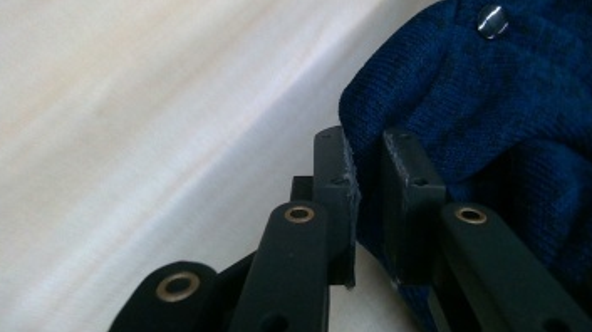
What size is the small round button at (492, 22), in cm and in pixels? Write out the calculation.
Real span ≈ 1.3 cm
Opposite edges: (492, 5), (492, 37)
Apparent span = 37 − 5 = 32 px
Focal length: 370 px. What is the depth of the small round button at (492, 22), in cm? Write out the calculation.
Depth = focal length × real span ÷ apparent span = 370 × 1.3 ÷ 32 = 15.0 cm
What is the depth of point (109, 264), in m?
0.15
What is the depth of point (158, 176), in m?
0.16
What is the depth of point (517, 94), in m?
0.13
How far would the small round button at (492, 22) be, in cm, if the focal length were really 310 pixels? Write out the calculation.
Depth = focal length × real span ÷ apparent span = 310 × 1.3 ÷ 32 = 12.6 cm
